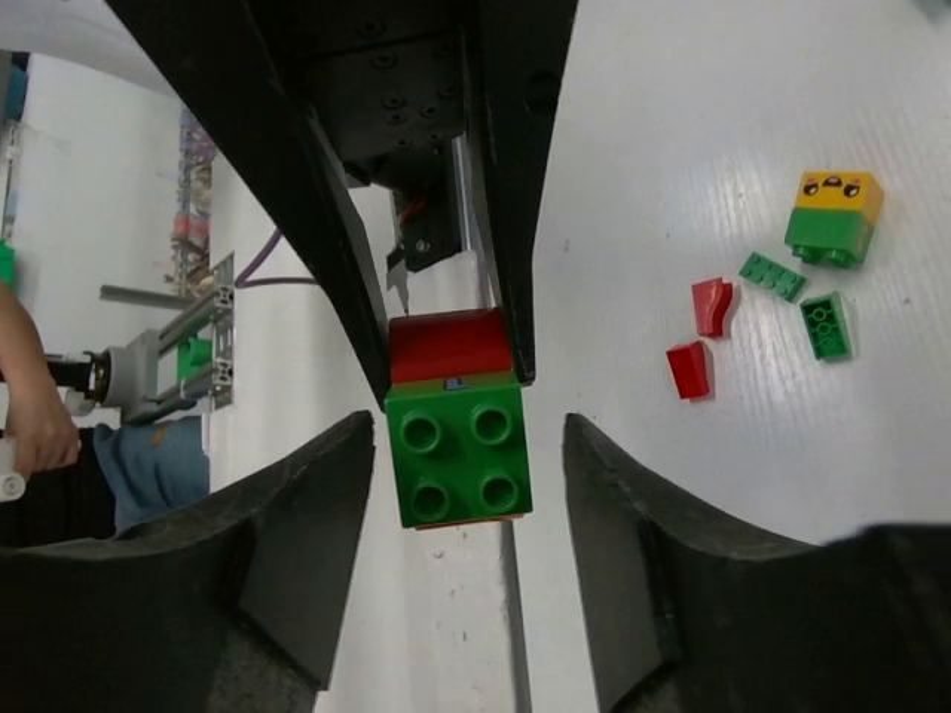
Is the red lego seen at (688,357) inside 40 cm of the manipulator's finger tips? (Y/N)
Answer:
Y
In gripper-forward terms, how far away is the yellow brick seen at (823,189) from the tips in cm? Use a full sentence.
Answer:
The forward offset of the yellow brick seen at (823,189) from the gripper's fingertips along the approach axis is 17.1 cm.
need to line the fingers up with the yellow brick seen at (823,189), which way, left or right? Use a full sentence.
Answer:
From the hand's current position, the yellow brick seen at (823,189) is to the right.
